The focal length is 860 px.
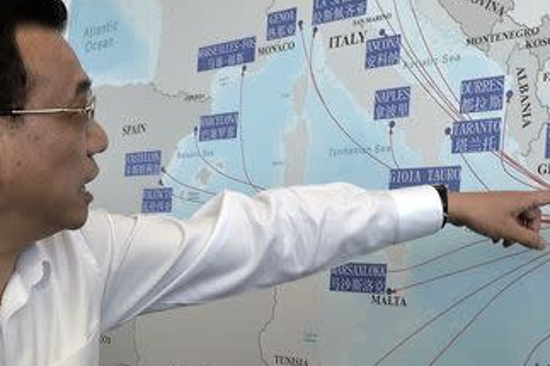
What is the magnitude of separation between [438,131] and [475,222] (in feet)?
0.74

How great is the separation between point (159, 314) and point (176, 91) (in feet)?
1.55

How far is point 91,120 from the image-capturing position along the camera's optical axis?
1.16 meters

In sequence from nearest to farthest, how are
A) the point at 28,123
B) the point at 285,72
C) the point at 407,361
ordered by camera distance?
the point at 28,123
the point at 407,361
the point at 285,72

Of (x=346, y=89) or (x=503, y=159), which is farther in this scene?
(x=346, y=89)

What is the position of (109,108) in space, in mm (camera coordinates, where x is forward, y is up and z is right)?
(2030, 173, -381)

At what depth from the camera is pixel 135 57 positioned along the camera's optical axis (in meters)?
1.96

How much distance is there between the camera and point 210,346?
1.68 metres

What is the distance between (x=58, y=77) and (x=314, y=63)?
0.55 m

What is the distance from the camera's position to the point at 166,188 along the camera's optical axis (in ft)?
6.03

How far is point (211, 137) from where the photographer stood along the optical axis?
1.73m

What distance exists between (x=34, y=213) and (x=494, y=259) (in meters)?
0.64

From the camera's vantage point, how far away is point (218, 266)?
124cm

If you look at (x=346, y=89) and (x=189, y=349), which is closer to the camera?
(x=346, y=89)

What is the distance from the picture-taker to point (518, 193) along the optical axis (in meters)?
1.13

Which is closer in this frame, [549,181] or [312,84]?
[549,181]

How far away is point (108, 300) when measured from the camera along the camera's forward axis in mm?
1264

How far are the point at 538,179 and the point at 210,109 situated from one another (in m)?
0.76

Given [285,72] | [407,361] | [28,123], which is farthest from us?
[285,72]

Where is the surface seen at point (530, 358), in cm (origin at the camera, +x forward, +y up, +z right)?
(117, -24, 35)

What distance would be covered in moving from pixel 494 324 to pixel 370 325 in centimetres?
23

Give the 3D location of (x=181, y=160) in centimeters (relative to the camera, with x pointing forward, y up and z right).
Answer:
(181, 5, -19)

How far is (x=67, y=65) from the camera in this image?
1.11m
